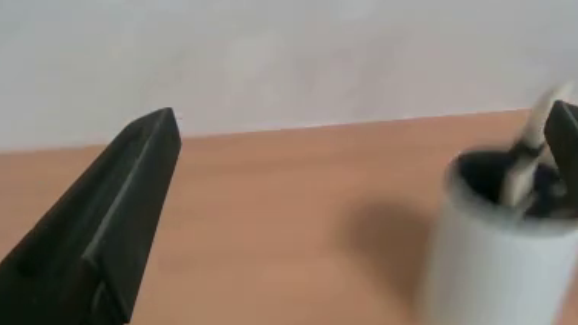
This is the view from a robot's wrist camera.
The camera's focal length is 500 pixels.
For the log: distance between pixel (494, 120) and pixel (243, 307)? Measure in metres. 0.675 m
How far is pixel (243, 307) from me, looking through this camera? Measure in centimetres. 58.4 cm
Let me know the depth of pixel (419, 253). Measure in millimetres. 652 mm
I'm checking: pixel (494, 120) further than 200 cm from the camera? no
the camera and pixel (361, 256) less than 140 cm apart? yes
